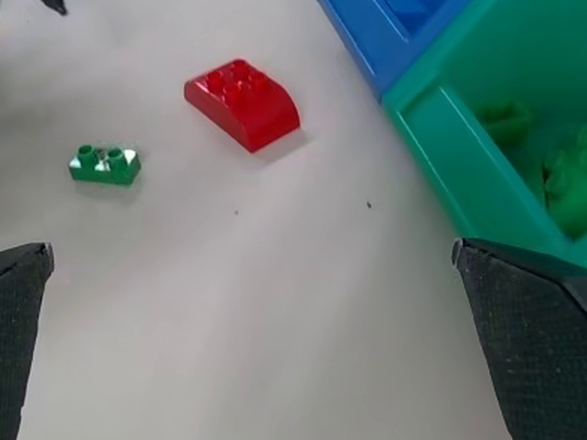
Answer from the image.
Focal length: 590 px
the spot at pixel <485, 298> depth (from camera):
9.6 cm.
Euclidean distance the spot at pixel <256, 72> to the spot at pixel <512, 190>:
14.9 cm.
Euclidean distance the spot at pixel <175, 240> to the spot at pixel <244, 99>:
8.5 cm.
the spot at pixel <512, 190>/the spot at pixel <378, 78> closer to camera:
The spot at pixel <512, 190>.
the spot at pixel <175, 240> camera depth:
25.8 cm.
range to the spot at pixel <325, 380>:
21.1 cm.
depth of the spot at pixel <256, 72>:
30.4 cm.
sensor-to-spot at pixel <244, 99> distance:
29.8 cm.
